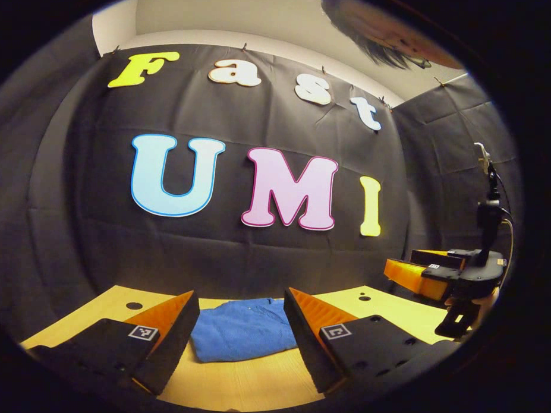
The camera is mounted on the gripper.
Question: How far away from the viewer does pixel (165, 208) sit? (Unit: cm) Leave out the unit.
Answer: 52.6

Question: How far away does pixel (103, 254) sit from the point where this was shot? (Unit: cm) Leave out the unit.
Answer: 45.2

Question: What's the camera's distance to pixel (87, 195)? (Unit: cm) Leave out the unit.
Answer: 42.8

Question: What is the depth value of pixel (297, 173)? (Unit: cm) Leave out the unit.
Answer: 67.4

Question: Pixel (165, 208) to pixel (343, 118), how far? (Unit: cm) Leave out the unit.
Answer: 85.8

